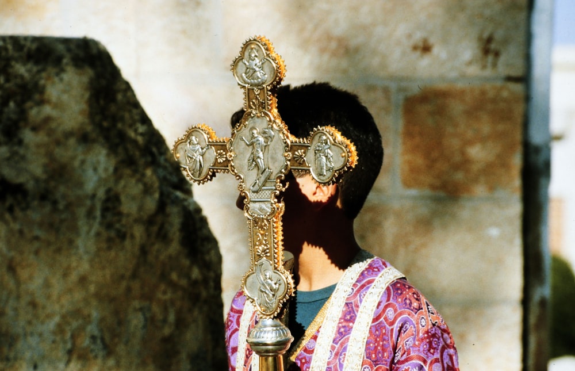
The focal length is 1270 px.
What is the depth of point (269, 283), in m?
2.067
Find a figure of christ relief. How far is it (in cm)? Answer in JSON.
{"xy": [259, 155], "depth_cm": 207.6}
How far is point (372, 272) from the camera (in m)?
2.224
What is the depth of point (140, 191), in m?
1.787
